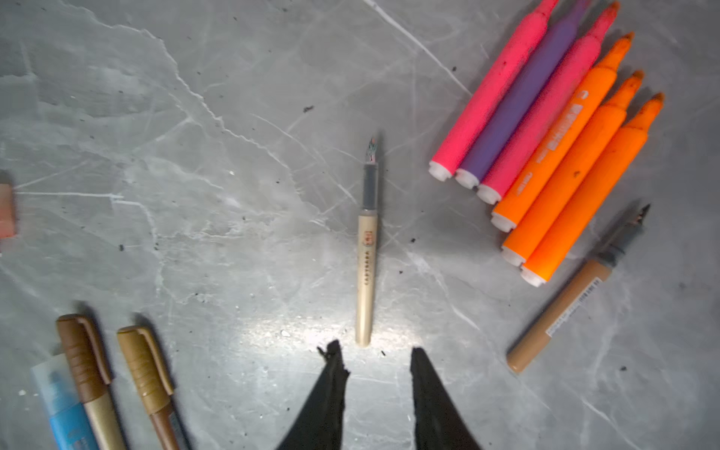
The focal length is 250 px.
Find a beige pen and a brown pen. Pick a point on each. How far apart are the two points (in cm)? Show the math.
Beige pen: at (368, 213), depth ≈ 16.2 cm
Brown pen: at (138, 345), depth ≈ 17.2 cm
Offset in the image plane ≈ 17.9 cm
Depth offset = 17.2 − 16.2 = 1.0 cm
Straight-line distance = √(offset in the image plane² + depth offset²) = √(17.9² + 1.0²) = 17.9 cm
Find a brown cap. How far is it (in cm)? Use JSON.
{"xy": [83, 350], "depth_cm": 17.5}
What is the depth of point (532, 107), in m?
0.145
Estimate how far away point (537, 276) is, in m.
0.150
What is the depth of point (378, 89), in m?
0.161
